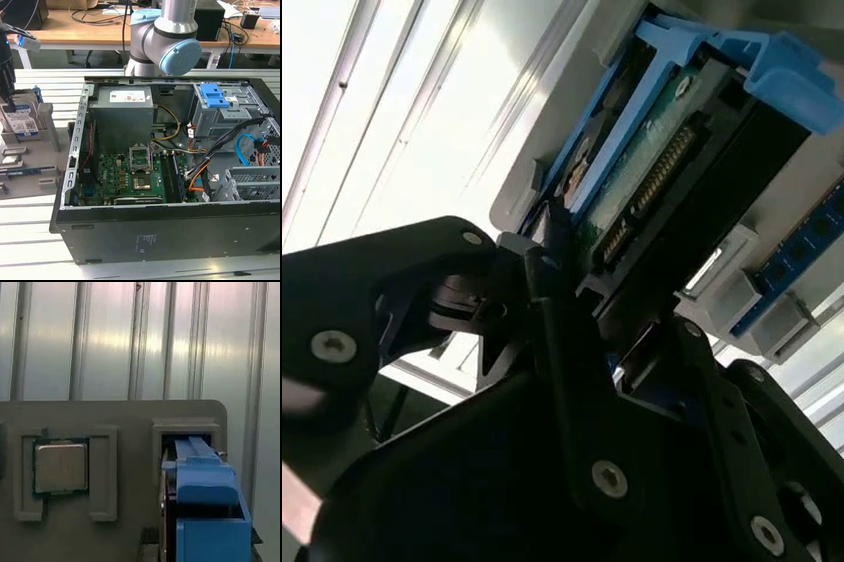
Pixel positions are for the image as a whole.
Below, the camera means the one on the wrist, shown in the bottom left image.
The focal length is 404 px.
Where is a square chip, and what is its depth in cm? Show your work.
Location: (61, 468)
Edges: (61, 440), (61, 494)
Apparent size = 494 - 440 = 54 px
Actual size ≈ 3.4 cm
Depth = focal length · actual size / apparent size = 404 · 3.4 / 54 = 25.4 cm
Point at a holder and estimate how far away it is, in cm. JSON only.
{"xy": [71, 420], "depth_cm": 25.8}
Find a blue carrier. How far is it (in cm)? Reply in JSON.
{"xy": [207, 538], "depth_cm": 11.3}
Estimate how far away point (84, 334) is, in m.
0.28
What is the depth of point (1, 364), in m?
0.27
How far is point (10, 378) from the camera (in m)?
0.27
